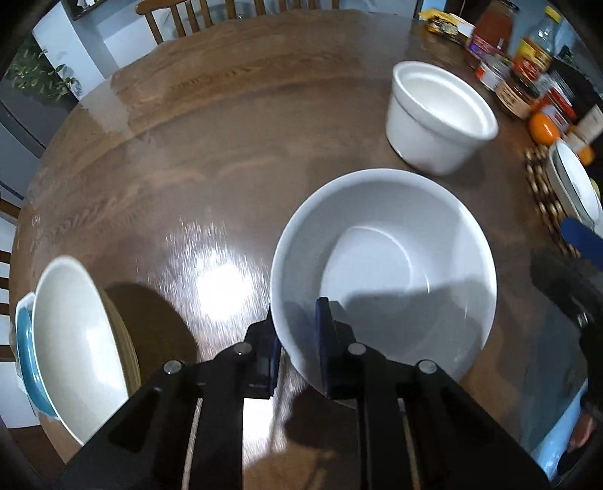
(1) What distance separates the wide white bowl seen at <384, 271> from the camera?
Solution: 0.133m.
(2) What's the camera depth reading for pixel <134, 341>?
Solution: 0.128m.
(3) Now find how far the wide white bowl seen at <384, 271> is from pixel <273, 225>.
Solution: 0.076m.
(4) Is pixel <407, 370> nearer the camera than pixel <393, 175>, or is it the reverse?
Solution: Pixel <407, 370>.
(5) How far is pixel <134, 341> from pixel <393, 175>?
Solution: 0.204m.
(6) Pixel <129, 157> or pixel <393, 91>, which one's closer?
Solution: Pixel <393, 91>.
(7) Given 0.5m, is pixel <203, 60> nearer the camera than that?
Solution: Yes.
